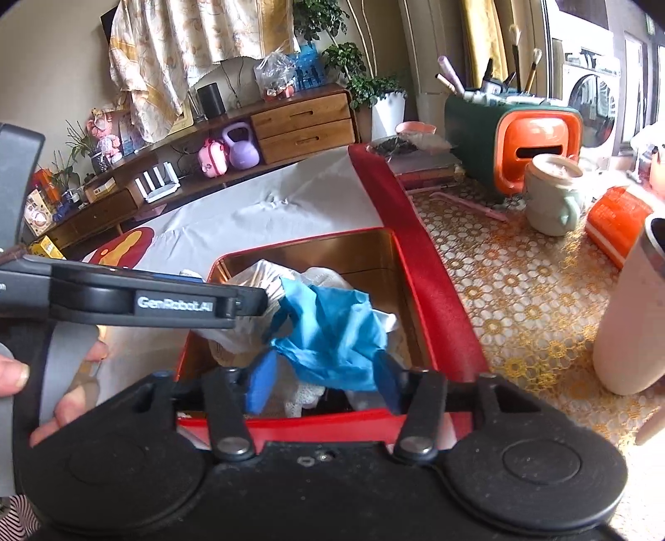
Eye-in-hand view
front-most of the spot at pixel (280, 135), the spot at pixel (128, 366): The spot at pixel (128, 366)
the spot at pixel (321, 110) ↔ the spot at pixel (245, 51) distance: 0.54 m
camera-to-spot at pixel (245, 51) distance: 1.23 m
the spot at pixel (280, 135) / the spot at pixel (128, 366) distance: 1.41 m
